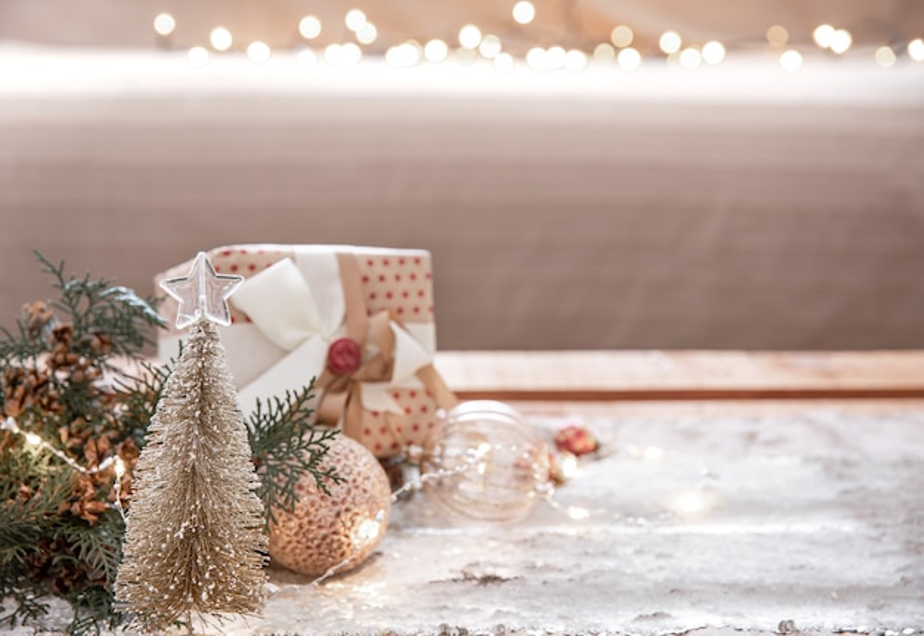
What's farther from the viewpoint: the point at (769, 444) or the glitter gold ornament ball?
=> The point at (769, 444)
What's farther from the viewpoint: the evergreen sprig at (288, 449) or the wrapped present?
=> The wrapped present
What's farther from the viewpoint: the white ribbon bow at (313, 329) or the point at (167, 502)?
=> The white ribbon bow at (313, 329)
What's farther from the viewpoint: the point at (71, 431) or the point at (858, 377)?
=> The point at (858, 377)
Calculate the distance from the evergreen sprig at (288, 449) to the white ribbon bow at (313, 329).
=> 150 mm
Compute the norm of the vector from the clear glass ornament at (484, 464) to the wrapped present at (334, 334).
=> 132 mm
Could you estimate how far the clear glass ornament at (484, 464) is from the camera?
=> 1043 mm
